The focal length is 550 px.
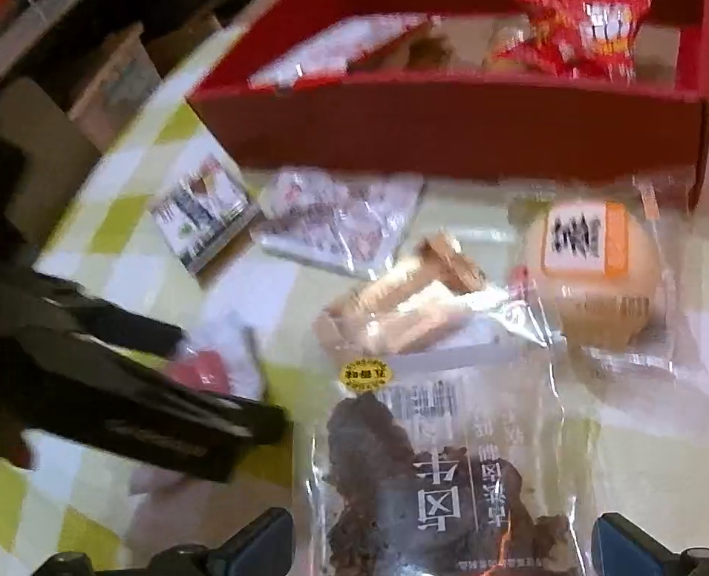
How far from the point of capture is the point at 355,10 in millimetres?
419

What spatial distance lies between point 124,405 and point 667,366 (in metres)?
0.193

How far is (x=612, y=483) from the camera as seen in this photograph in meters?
0.174

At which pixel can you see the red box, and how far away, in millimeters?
[452, 121], 246 millimeters

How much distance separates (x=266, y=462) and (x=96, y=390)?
0.111 meters

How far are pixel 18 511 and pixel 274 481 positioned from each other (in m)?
0.210

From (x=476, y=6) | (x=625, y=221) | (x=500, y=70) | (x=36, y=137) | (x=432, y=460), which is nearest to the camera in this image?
(x=432, y=460)

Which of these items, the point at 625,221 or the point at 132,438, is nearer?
the point at 132,438

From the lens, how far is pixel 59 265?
1.369ft

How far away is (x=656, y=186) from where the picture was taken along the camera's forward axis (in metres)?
0.199

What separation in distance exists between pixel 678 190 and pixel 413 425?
0.155 m

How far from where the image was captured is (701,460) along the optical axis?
16.3 cm

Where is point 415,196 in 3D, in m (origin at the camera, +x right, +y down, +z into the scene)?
(0.031, -0.048, 0.286)

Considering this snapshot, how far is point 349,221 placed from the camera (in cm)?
28.8

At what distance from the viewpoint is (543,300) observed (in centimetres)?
18.5

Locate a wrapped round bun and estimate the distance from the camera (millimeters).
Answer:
(593, 277), 179 millimeters

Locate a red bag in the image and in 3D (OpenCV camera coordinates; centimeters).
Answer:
[578, 24], at (10.4, -13.8, 24.0)

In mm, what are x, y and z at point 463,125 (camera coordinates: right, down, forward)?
(47, -76, 245)

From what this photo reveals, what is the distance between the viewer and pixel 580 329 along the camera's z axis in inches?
7.29

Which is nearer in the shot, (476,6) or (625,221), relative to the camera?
(625,221)
